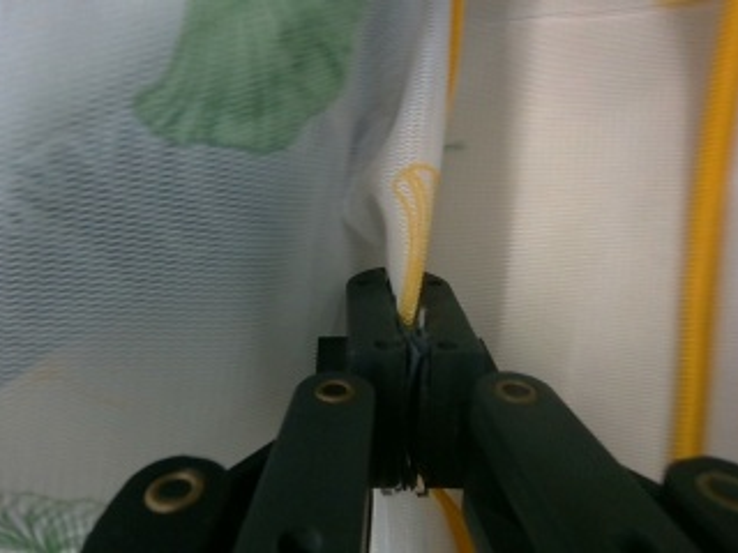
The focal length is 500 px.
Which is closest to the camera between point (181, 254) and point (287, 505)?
point (287, 505)
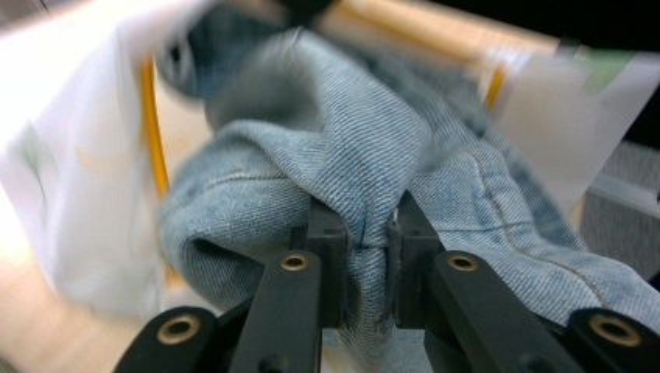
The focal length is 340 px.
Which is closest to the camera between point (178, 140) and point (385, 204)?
point (385, 204)
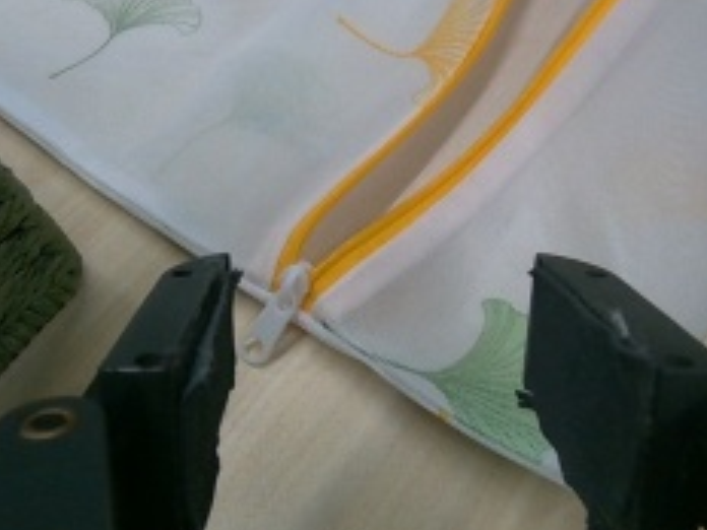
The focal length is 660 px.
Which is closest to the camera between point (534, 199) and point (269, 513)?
point (269, 513)
